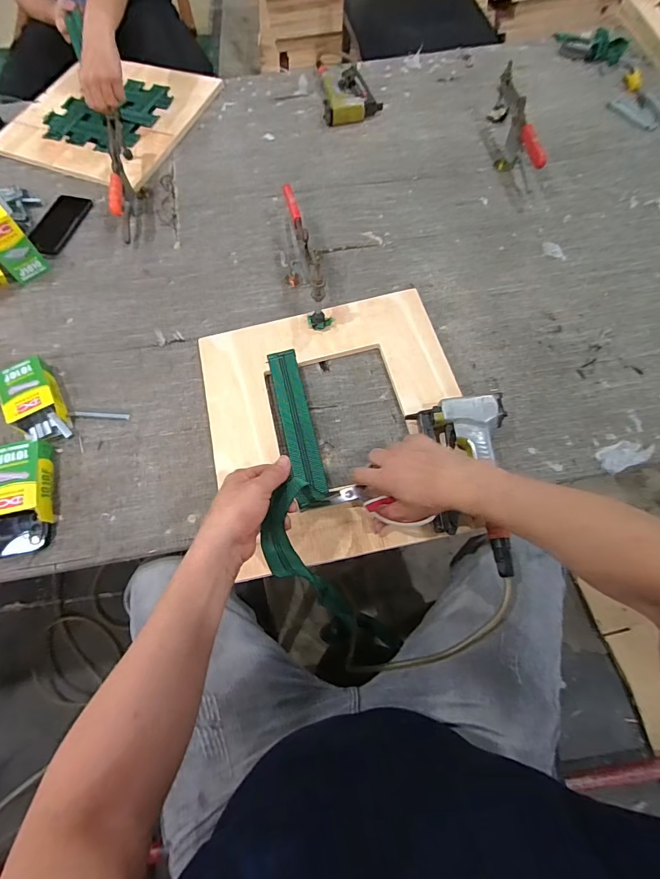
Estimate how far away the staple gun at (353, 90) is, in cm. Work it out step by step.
Opposite edges: (322, 103), (382, 103)
True span across the view ≈ 14.9 cm
Apparent span = 382 - 322 = 60 px
Focal length ≈ 410 px
Distance = focal length * true span / apparent span = 410 * 14.9 / 60 = 101.8 cm
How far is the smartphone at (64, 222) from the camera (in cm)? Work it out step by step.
Opposite edges: (86, 198), (42, 255)
True span across the view ≈ 15.2 cm
Apparent span = sqrt((86 - 42)^2 + (255 - 198)^2) = 72 px
Distance = focal length * true span / apparent span = 410 * 15.2 / 72 = 86.6 cm
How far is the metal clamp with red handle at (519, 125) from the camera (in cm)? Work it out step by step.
Opposite edges: (506, 65), (542, 168)
True span across the view ≈ 23.5 cm
Apparent span = sqrt((542 - 506)^2 + (168 - 65)^2) = 109 px
Distance = focal length * true span / apparent span = 410 * 23.5 / 109 = 88.4 cm
